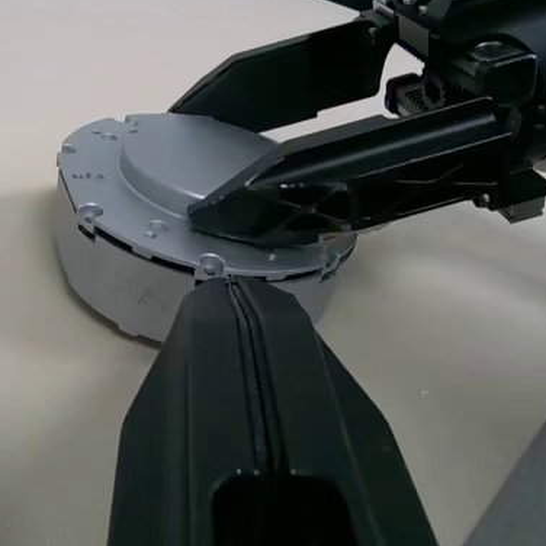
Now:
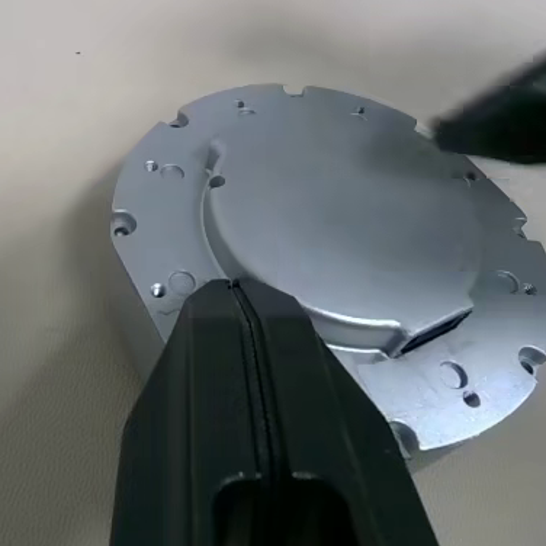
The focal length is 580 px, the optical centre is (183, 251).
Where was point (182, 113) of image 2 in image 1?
[126, 118]
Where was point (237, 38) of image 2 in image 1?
hidden
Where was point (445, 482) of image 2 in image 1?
hidden
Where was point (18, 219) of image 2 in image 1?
[7, 191]
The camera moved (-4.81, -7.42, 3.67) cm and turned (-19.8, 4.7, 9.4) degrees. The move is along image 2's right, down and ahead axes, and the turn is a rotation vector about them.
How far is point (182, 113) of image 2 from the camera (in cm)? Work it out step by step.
Same point in image 1: (126, 118)
Lens distortion: small
Corrected for the turn = (126, 118) rotated by (19.8, -4.7, -9.4) degrees = (21, -106)
Shift in y = -106 − 113 = -219 px
Pixels from centre = -106 − 251 = -357 px
Depth = (focal length × move down − pixels from centre × move ahead) / shift = (580 × (-7.42) − (-357) × 3.67) / (-219) = (-4303.6 − (-1310.19)) / (-219) = -2993.41 / (-219) = 13.7 cm
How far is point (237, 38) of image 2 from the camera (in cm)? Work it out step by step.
Same point in image 1: hidden, so can't triangulate
Depth ≈ 22.2 cm
